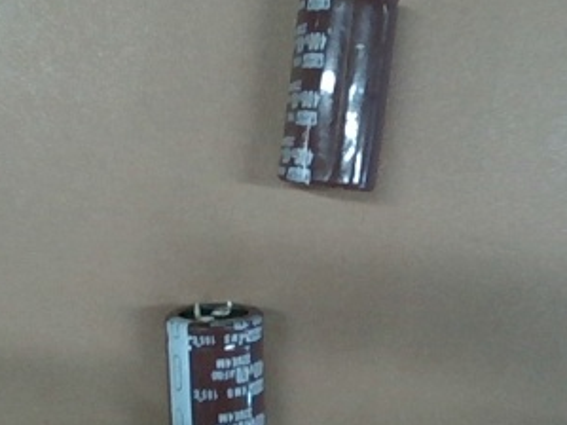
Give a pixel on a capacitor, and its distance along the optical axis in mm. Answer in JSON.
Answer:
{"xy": [217, 389], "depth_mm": 214}

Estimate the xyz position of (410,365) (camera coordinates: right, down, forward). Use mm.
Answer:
(42, 51, 247)

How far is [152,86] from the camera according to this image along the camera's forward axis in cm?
23.3

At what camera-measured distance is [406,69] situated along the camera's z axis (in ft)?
0.784

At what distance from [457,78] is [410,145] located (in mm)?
26

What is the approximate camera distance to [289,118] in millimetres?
218

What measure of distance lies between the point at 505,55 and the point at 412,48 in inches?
1.20

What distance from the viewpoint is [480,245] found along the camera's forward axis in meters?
0.246

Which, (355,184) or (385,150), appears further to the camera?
(385,150)

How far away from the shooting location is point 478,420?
251 millimetres

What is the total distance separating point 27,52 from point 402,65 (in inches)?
4.69

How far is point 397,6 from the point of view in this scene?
0.707ft

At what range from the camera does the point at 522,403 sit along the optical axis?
0.825 feet

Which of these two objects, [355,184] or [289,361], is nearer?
[355,184]

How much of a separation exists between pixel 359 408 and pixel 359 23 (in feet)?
0.411

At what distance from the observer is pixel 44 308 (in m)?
0.236

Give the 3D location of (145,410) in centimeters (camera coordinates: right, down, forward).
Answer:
(-4.6, 6.6, 24.1)
